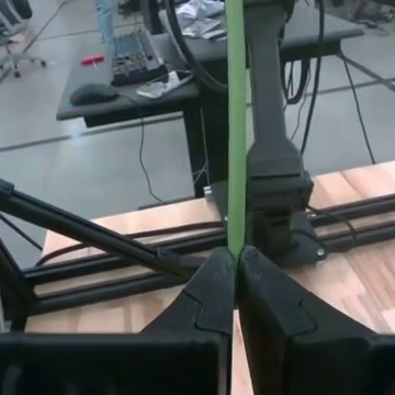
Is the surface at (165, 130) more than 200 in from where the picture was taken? no
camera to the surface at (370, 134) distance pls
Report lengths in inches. 91.1 in
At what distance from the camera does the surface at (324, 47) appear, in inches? 35.8 in
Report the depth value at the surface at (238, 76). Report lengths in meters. 0.100 m
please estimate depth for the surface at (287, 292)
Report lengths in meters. 0.074 m
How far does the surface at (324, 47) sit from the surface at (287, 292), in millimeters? 977 mm
